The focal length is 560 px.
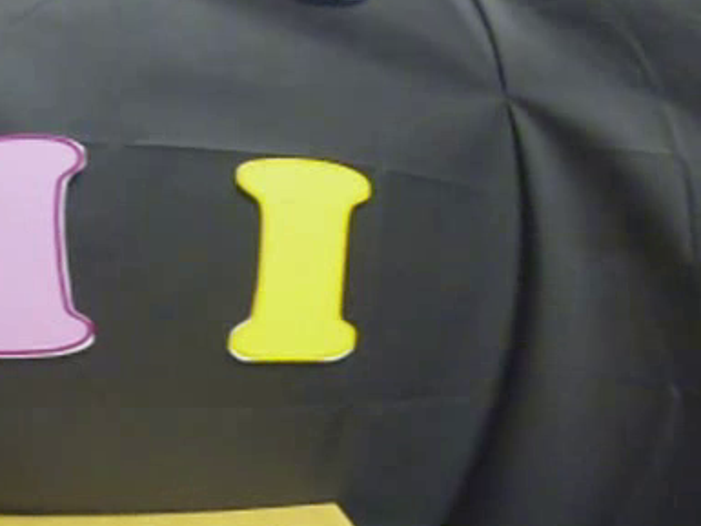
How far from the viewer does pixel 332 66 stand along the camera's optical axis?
0.690 meters

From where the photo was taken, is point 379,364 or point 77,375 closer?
point 77,375

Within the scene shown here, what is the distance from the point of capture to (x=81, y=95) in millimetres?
529

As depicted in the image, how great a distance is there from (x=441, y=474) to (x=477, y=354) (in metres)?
0.225

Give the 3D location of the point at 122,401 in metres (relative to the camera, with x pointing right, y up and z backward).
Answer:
(-0.264, -0.183, -0.572)

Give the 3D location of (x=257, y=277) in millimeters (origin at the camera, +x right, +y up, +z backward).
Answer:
(-112, -22, -638)

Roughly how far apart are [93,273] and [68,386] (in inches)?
5.96

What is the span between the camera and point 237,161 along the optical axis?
0.621m

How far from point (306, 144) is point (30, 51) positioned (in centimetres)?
33.5

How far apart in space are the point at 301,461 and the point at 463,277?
0.388m

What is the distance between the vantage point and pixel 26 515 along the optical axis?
20.83 inches

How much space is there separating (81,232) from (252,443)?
0.365 m

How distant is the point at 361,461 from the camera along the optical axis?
2.479ft

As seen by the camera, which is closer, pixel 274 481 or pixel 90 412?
pixel 90 412

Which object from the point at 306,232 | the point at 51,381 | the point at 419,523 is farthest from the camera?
the point at 419,523

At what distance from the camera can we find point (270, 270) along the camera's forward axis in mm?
645

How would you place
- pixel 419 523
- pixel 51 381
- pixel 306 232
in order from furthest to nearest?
pixel 419 523, pixel 306 232, pixel 51 381

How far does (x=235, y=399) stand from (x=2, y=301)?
30.7 centimetres

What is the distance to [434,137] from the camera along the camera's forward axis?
0.777 metres

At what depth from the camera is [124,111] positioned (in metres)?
0.554

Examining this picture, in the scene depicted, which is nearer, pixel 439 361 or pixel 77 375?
pixel 77 375

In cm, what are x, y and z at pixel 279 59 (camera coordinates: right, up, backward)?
(-4.6, 29.1, -65.0)

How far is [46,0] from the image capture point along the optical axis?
50.7 cm
